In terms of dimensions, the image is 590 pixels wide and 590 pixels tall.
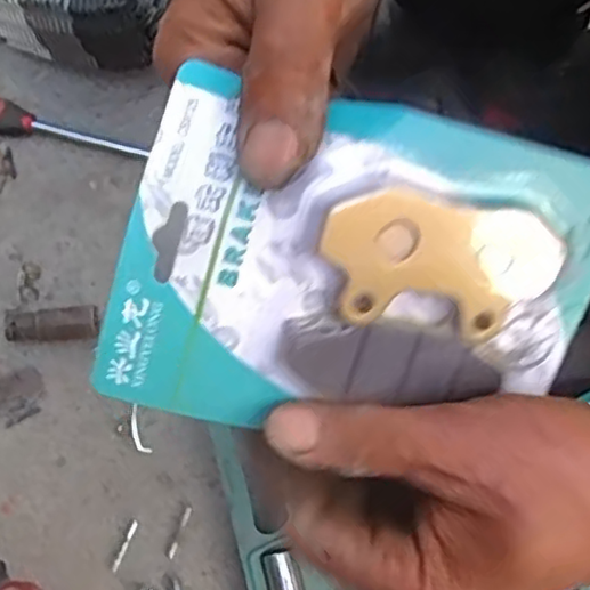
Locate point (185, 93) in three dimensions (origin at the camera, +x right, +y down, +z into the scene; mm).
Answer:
(-32, -58, 213)

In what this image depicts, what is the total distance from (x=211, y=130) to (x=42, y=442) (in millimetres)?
448

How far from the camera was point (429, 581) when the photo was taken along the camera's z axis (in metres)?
0.214

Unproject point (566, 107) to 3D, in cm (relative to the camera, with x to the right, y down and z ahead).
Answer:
(22.4, -15.4, 64.6)

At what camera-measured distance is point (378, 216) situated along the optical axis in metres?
0.208

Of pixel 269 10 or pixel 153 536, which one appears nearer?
pixel 269 10

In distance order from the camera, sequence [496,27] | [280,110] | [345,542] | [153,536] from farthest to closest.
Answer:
[496,27]
[153,536]
[345,542]
[280,110]

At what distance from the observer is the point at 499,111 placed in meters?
0.648

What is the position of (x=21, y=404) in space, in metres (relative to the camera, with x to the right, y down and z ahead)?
(-0.229, 0.091, 0.588)

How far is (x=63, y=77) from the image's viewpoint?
27.10 inches

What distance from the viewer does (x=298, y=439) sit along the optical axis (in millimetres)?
221

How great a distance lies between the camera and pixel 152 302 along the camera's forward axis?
213 millimetres

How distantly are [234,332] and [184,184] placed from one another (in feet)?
0.150

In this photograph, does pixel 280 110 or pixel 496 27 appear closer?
pixel 280 110

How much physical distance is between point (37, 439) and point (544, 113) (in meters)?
0.504

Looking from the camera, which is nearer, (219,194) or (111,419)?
(219,194)

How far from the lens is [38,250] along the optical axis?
0.636m

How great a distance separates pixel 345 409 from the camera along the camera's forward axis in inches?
8.87

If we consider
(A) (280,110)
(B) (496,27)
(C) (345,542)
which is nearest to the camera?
(A) (280,110)

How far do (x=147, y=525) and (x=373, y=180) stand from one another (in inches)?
17.56

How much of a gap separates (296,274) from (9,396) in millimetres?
451

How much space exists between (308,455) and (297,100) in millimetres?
102

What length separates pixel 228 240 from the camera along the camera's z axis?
0.209 metres
